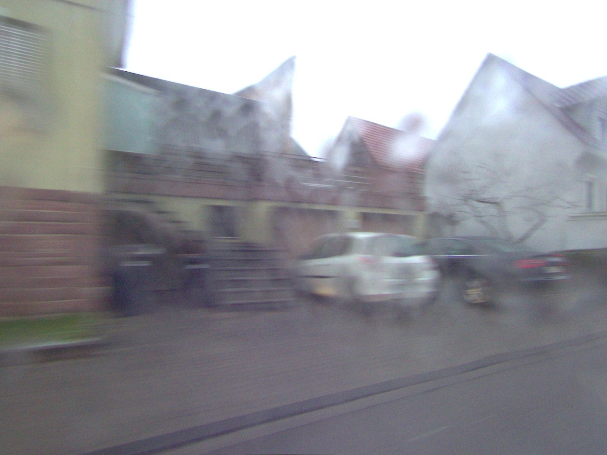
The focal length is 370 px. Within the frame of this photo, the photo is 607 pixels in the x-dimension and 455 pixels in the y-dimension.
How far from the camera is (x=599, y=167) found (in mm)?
17138

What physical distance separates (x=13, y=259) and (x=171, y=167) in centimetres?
448

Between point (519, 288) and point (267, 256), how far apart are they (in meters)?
4.99

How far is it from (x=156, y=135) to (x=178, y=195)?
4.94 ft

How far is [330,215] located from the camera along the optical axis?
10.9m

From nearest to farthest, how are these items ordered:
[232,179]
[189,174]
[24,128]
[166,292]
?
1. [24,128]
2. [166,292]
3. [189,174]
4. [232,179]

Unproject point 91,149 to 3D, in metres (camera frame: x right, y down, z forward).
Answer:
(-3.32, -1.17, 5.71)

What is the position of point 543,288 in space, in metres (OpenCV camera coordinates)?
(4.55, 1.11, 7.27)

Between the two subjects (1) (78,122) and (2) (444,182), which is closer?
(1) (78,122)

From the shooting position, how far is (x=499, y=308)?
7317mm

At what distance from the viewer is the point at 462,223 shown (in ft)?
63.1

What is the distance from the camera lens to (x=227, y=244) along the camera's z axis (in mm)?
9784

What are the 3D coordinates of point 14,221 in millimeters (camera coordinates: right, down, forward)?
(-4166, -81, 5217)

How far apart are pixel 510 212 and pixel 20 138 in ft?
59.3

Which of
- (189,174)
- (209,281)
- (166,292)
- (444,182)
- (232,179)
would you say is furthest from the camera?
(444,182)

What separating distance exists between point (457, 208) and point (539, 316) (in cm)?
1332

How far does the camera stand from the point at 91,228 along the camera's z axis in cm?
566

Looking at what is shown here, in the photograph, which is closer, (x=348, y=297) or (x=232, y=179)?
(x=348, y=297)

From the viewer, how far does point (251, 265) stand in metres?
7.79

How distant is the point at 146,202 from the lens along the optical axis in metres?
7.38

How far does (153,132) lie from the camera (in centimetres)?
916

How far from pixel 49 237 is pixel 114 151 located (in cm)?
374
